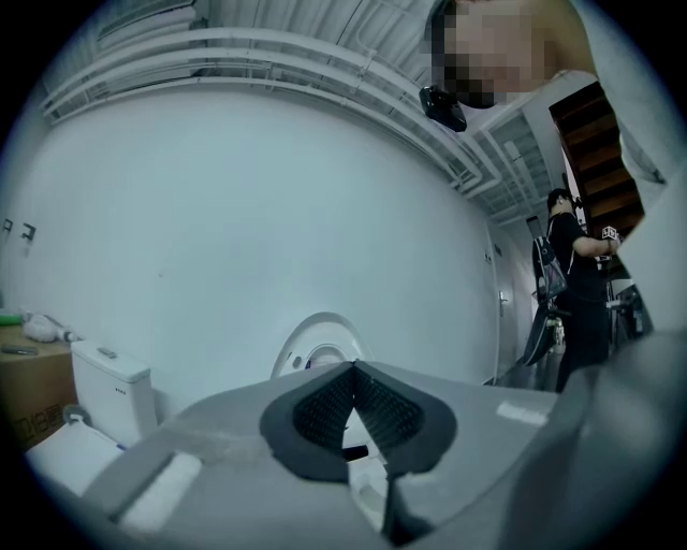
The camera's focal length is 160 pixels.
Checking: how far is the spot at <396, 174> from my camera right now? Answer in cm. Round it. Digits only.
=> 108
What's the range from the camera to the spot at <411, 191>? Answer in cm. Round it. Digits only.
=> 110
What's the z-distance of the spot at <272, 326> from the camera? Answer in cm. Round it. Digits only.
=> 57
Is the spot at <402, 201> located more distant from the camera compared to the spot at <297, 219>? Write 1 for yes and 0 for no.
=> 1
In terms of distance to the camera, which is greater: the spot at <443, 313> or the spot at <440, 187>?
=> spot at <440, 187>
